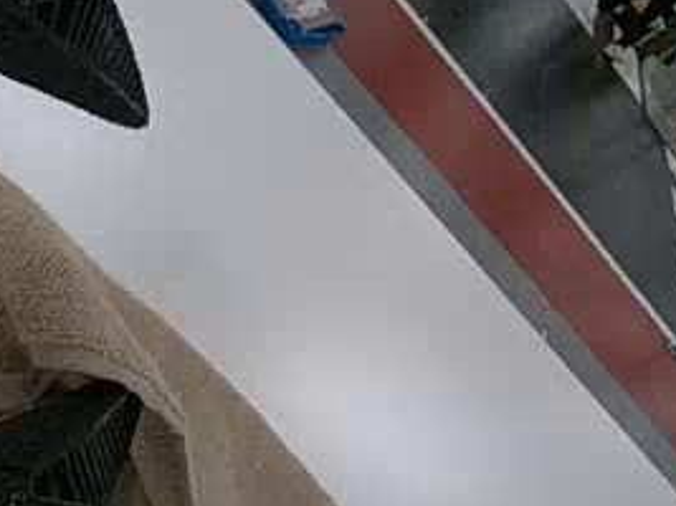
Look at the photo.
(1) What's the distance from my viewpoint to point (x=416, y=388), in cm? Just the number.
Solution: 38.2
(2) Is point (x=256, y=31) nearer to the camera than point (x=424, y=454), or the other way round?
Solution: point (x=424, y=454)
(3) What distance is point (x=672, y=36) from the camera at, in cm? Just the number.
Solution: 711.3
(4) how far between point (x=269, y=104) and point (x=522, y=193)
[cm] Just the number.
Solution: 248.9
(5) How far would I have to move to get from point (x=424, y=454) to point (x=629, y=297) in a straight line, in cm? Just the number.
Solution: 311.7
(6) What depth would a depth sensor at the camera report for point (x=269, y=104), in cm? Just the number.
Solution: 41.4
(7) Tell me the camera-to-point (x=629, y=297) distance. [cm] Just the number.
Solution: 303.6
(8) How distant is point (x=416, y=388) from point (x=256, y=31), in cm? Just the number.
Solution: 30.5
